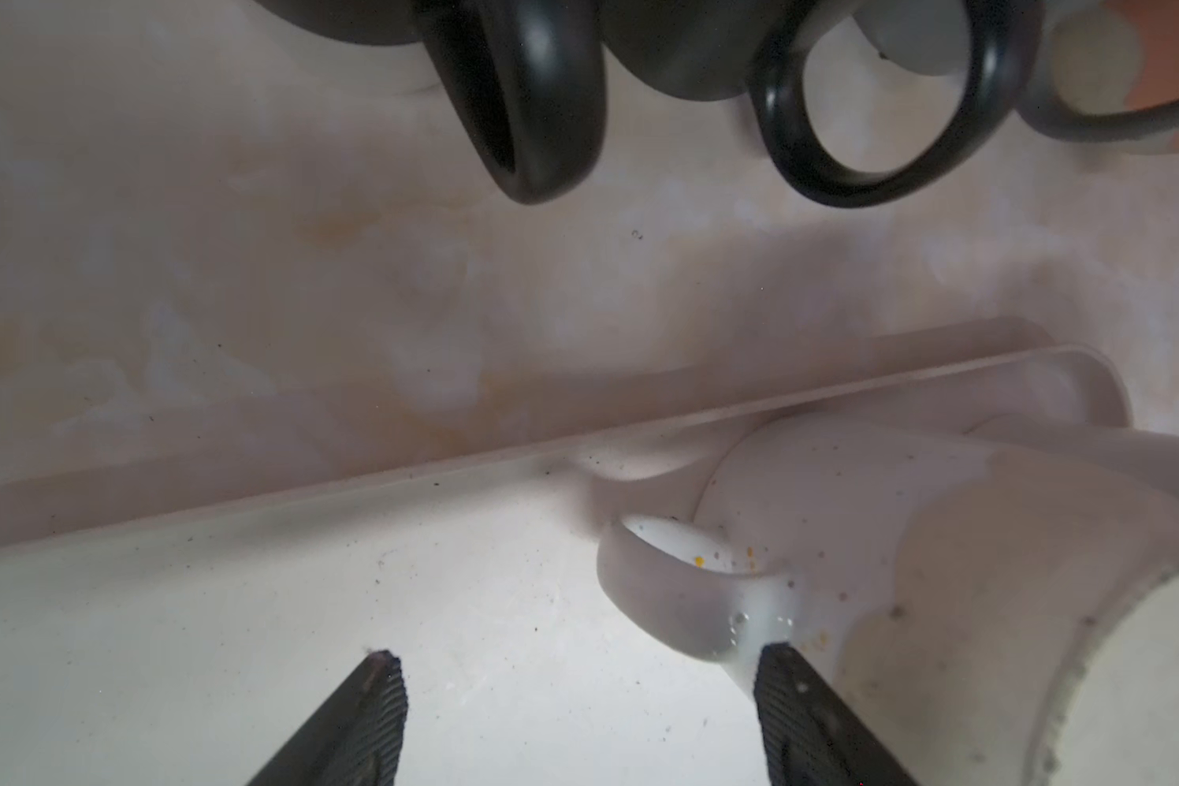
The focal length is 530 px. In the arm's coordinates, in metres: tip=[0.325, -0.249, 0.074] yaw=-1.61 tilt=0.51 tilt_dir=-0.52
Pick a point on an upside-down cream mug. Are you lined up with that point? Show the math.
Upside-down cream mug: pixel (959, 589)
Spot straight below the gripper: (519, 568)
Gap right in the image ≈ 0.066 m
Gap up in the image ≈ 0.017 m (measured in the arm's xy plane; from this camera angle, the point appears below the landing spot)
Image right, in the arm's axes = (cos(yaw), sin(yaw)) = (cos(-1.61), sin(-1.61)) = (-0.039, -0.999)
Image up, in the arm's axes = (-sin(yaw), cos(yaw)) = (0.999, -0.039)
Move = gap right × image right + gap up × image up = 0.066 × (-0.039, -0.999) + 0.017 × (0.999, -0.039) = (0.014, -0.067) m
Goal = tip + move = (0.325, -0.249) + (0.014, -0.067) = (0.339, -0.316) m
Length of the move = √(0.014² + (-0.067)²) = 0.068 m
Lined up (within 0.02 m)? 0.068 ≥ 0.02, so no
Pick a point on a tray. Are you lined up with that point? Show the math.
Tray: pixel (139, 630)
Spot straight below the gripper: (519, 568)
Gap right in the image ≈ -0.094 m
Gap up in the image ≈ -0.006 m
Image right, in the arm's axes = (cos(yaw), sin(yaw)) = (cos(-1.61), sin(-1.61)) = (-0.039, -0.999)
Image up, in the arm's axes = (-sin(yaw), cos(yaw)) = (0.999, -0.039)
Move = gap right × image right + gap up × image up = -0.094 × (-0.039, -0.999) + (-0.006) × (0.999, -0.039) = (-0.002, 0.094) m
Goal = tip + move = (0.325, -0.249) + (-0.002, 0.094) = (0.323, -0.155) m
Length of the move = √((-0.002)² + 0.094²) = 0.094 m
Lined up (within 0.02 m)? 0.094 ≥ 0.02, so no
